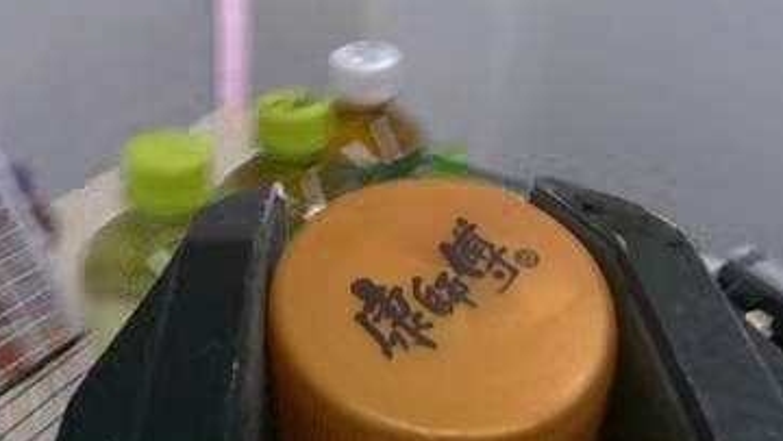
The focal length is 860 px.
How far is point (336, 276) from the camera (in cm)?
7.4
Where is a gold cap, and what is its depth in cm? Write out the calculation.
Position in the image: (446, 335)
Endpoints: (270, 376), (610, 376)
Size in pixels = 610 - 270 = 340 px
True size: about 2.7 cm
Distance from the camera = focal length * true size / size in pixels = 860 * 2.7 / 340 = 6.8 cm
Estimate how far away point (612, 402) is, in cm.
7.0
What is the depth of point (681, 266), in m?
0.073
